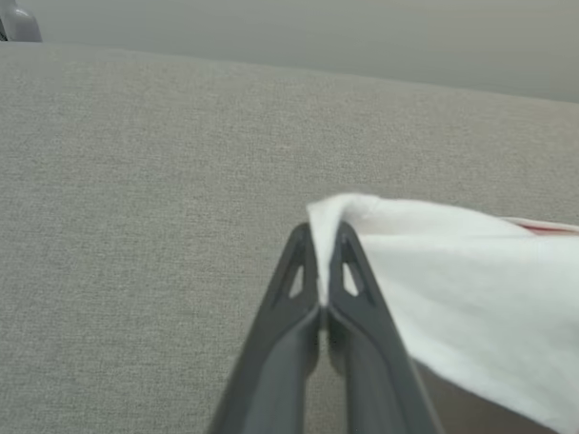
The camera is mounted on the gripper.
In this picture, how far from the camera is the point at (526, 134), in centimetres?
43.7 cm.
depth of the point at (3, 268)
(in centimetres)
27.2 cm.
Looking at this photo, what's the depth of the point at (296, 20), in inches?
25.3 in.
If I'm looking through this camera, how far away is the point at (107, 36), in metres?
0.676 m.
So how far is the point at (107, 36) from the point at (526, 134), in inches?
22.8 in.
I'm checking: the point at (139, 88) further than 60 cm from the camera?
Nope.
